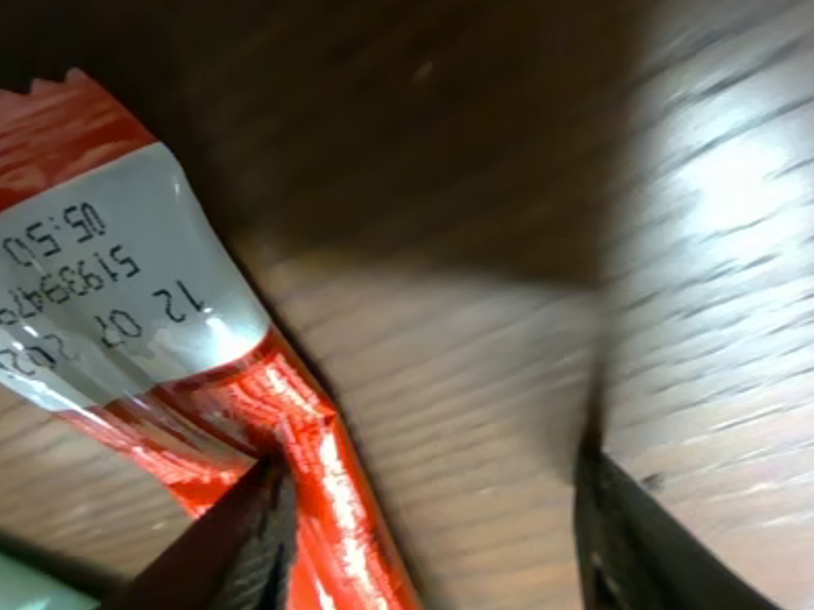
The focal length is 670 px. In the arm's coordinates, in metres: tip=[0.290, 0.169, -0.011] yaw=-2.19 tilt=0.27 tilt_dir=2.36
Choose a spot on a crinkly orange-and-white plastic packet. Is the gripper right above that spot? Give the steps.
Crinkly orange-and-white plastic packet: pixel (3, 222)
Spot straight below the gripper: (427, 470)
Error right in the image ≈ -0.041 m
Error up in the image ≈ 0.048 m
Image right, in the arm's axes = (cos(yaw), sin(yaw)) = (cos(-2.19), sin(-2.19)) = (-0.580, -0.814)
Image up, in the arm's axes = (-sin(yaw), cos(yaw)) = (0.814, -0.580)
Move = error right × image right + error up × image up = -0.041 × (-0.580, -0.814) + 0.048 × (0.814, -0.580) = (0.063, 0.006) m
Goal = tip + move = (0.290, 0.169) + (0.063, 0.006) = (0.353, 0.175) m
Length of the move = √(0.063² + 0.006²) = 0.063 m
Lined up (within 0.02 m)? 0.063 ≥ 0.02, so no
